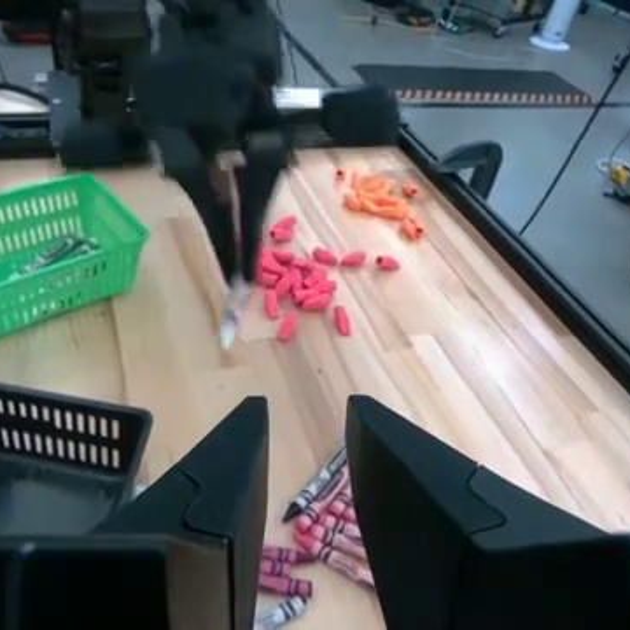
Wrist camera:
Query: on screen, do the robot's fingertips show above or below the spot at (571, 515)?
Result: In the photo, the robot's fingertips are above the spot at (571, 515).
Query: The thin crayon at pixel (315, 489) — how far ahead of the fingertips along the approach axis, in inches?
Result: 7.8 in or so.
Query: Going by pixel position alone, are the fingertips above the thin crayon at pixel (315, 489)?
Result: Yes.
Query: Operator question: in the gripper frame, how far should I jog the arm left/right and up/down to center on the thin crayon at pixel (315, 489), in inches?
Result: It's 0.9 in to the right and 6.6 in down in the gripper's frame.
